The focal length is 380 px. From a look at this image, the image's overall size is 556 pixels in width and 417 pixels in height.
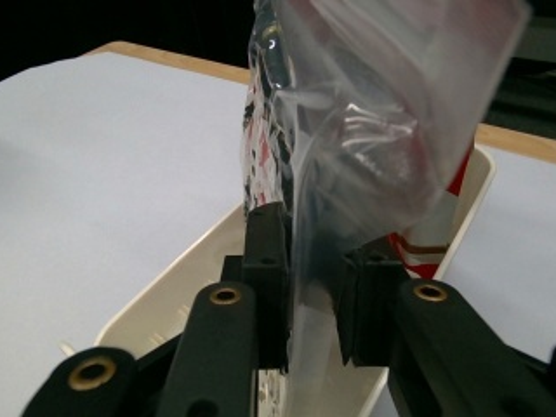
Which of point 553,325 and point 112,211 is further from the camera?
point 112,211

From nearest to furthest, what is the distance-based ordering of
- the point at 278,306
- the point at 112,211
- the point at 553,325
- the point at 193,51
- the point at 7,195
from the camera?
the point at 278,306, the point at 553,325, the point at 112,211, the point at 7,195, the point at 193,51

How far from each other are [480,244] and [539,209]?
0.073m

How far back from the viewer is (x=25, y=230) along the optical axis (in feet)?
1.128

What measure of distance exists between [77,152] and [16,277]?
6.95 inches

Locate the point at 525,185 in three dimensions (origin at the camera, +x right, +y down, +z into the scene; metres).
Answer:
(0.228, -0.022, 0.348)

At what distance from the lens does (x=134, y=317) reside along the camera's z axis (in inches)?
8.67

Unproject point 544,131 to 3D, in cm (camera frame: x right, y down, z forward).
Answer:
(109.5, -31.8, 155.1)

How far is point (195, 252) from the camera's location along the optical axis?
9.70 inches

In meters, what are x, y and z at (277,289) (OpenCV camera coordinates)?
(0.000, 0.017, 0.078)

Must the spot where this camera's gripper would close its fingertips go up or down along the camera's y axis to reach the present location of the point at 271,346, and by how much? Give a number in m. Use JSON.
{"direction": "down", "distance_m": 0.023}

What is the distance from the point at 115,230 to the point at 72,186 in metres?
0.093

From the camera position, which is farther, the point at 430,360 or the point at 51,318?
the point at 51,318

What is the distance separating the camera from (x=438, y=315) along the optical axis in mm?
65

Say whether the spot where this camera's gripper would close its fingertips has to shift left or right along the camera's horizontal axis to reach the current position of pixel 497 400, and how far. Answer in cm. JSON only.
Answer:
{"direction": "right", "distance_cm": 2.0}

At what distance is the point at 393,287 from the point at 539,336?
232 millimetres

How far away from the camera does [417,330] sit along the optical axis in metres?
0.063

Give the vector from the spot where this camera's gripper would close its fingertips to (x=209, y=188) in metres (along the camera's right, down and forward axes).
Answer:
(-0.075, -0.026, 0.257)

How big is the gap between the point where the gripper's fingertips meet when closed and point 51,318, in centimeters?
25.0

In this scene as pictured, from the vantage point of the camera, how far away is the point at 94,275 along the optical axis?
30.1 centimetres

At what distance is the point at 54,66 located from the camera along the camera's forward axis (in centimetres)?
61.9

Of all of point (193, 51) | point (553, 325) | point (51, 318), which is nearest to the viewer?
point (553, 325)

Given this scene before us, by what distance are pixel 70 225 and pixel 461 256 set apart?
33.9 centimetres

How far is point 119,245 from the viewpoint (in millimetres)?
322

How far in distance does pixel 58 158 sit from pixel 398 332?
1.478ft

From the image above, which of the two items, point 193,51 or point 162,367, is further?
point 193,51

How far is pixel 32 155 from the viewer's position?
43.2 cm
